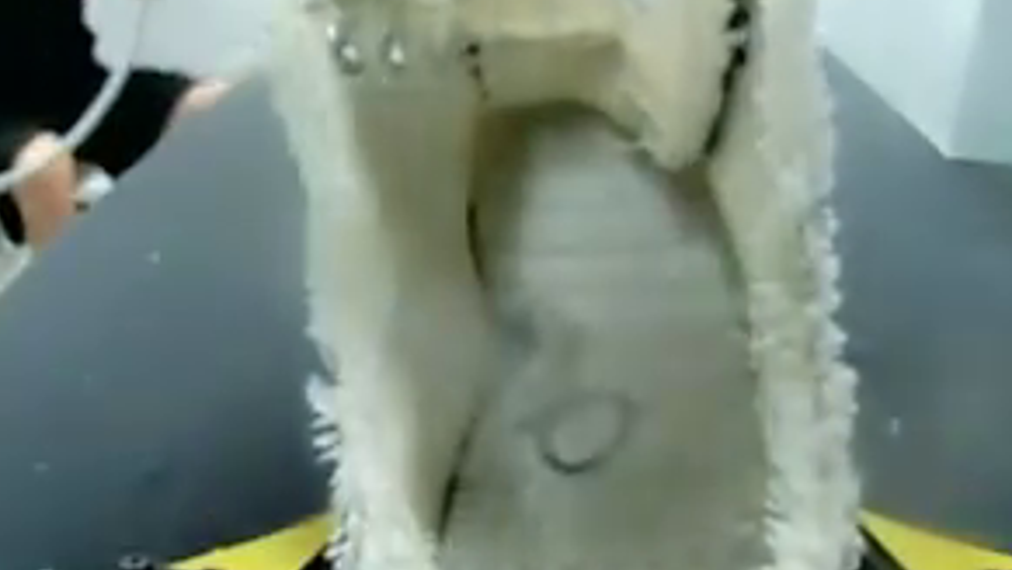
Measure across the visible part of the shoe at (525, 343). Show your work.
True span ≈ 6.9 cm
Endpoints: (326, 368), (837, 306)
Apparent span = √((837 - 326)² + (368 - 306)²) = 515 px
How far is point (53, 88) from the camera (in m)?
0.949
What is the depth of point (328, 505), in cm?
13.9
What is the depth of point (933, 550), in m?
0.099
